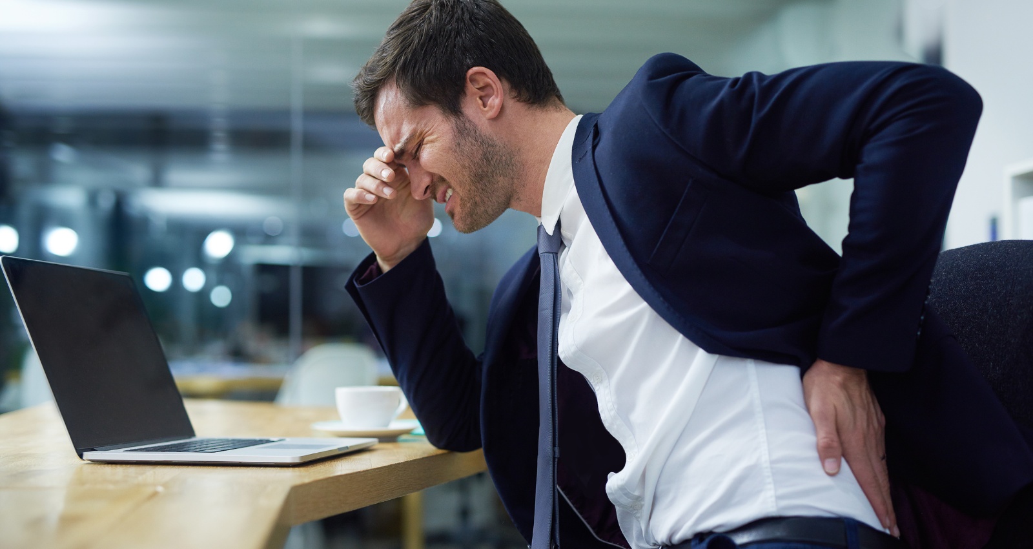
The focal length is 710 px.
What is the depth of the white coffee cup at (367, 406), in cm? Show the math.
Edge pixels: (336, 406), (407, 404)
Real span ≈ 11.5 cm
Apparent span = √((407 - 336)² + (406 - 404)²) = 71 px
Depth = focal length × real span / apparent span = 710 × 11.5 / 71 = 115.0 cm
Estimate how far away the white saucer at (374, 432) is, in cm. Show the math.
Edge pixels: (312, 428), (419, 426)
Real span ≈ 17.2 cm
Apparent span = √((419 - 312)² + (428 - 426)²) = 107 px
Depth = focal length × real span / apparent span = 710 × 17.2 / 107 = 114.1 cm
